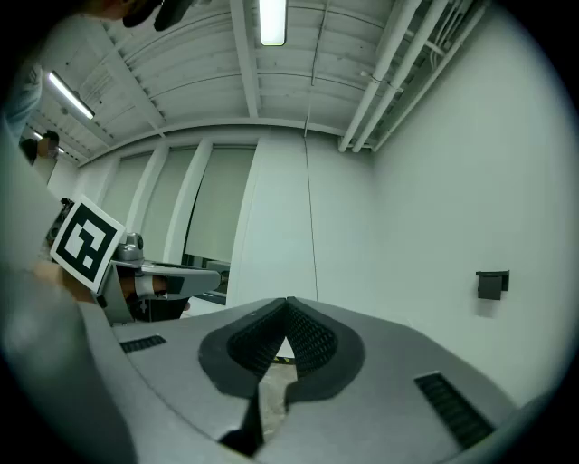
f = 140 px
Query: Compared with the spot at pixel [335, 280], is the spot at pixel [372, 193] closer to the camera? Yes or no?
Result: No
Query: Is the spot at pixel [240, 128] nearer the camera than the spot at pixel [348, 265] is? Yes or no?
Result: No
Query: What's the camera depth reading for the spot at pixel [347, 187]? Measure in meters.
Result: 1.6 m
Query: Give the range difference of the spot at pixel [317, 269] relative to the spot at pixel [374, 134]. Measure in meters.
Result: -0.2 m
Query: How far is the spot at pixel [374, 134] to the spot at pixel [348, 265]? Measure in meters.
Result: 1.9 m
